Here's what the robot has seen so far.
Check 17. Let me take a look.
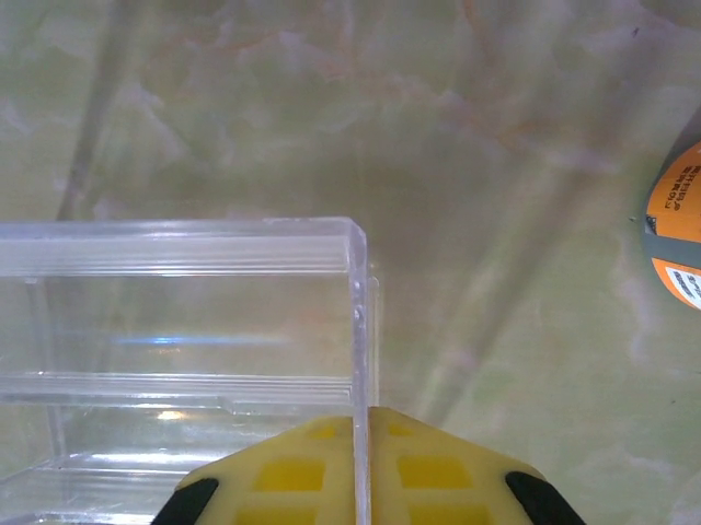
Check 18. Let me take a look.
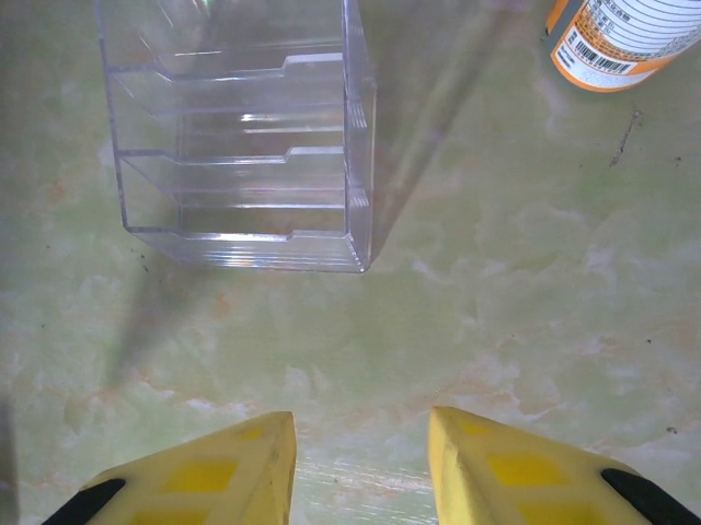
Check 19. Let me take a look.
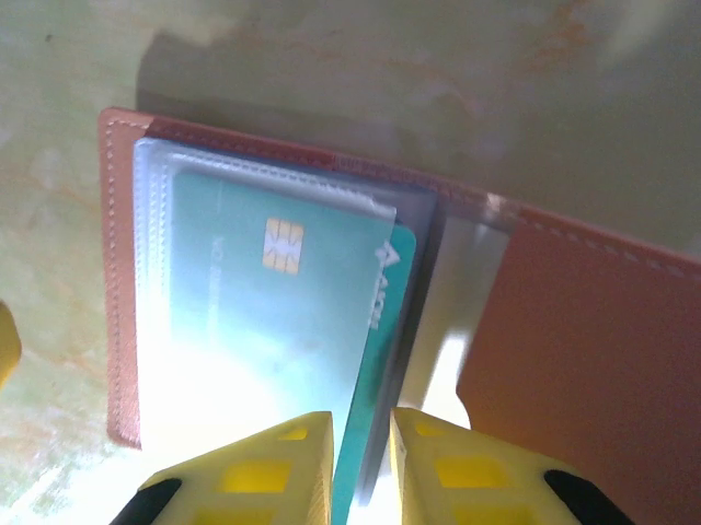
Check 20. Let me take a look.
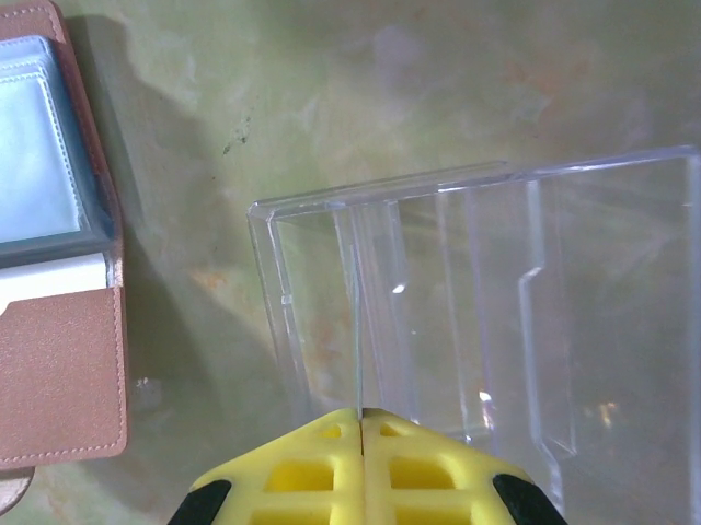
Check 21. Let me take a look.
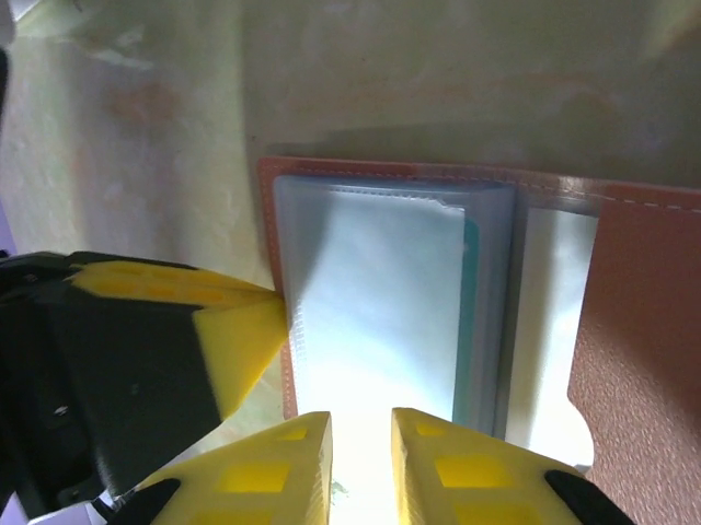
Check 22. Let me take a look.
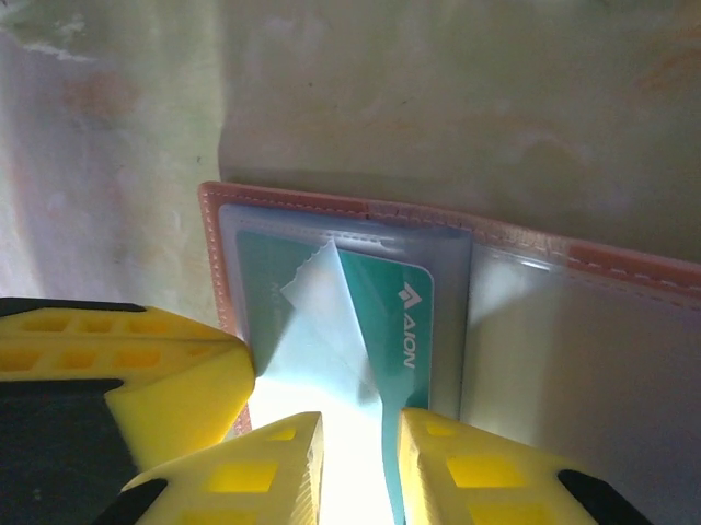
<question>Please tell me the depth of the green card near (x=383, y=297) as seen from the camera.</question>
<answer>approximately 3.3 inches</answer>
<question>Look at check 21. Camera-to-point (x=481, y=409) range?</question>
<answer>approximately 3.8 inches</answer>
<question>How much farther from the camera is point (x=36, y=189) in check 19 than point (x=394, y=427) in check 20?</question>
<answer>1.5 inches</answer>
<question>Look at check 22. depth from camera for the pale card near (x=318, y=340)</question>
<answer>approximately 4.0 inches</answer>
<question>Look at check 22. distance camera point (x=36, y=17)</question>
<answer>approximately 6.4 inches</answer>
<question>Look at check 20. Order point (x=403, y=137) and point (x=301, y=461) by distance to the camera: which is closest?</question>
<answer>point (x=301, y=461)</answer>
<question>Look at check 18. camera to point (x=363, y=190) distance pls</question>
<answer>approximately 7.9 inches</answer>
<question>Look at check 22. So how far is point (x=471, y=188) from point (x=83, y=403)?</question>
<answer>approximately 3.4 inches</answer>
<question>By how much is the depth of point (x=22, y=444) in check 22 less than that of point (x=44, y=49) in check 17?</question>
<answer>1.6 inches</answer>
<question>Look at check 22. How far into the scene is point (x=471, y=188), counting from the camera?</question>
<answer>approximately 3.2 inches</answer>
